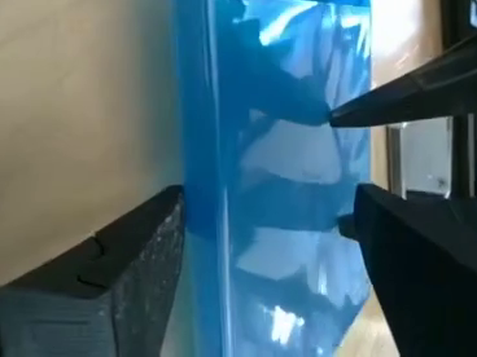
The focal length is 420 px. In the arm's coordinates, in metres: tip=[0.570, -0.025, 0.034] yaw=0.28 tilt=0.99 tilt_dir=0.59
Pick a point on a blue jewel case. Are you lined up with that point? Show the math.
Blue jewel case: at (263, 151)
Going straight down, the gripper lands at: (239, 198)
Gap right in the image ≈ 0.013 m
Gap up in the image ≈ 0.011 m
Image right, in the arm's axes = (cos(yaw), sin(yaw)) = (cos(0.28), sin(0.28)) = (0.961, 0.276)
Image up, in the arm's axes = (-sin(yaw), cos(yaw)) = (-0.276, 0.961)
Move = gap right × image right + gap up × image up = 0.013 × (0.961, 0.276) + 0.011 × (-0.276, 0.961) = (0.009, 0.014) m
Goal = tip + move = (0.570, -0.025) + (0.009, 0.014) = (0.579, -0.011) m
Distance to move = √(0.009² + 0.014²) = 0.017 m
Lined up (within 0.02 m)? 0.017 < 0.02, so yes
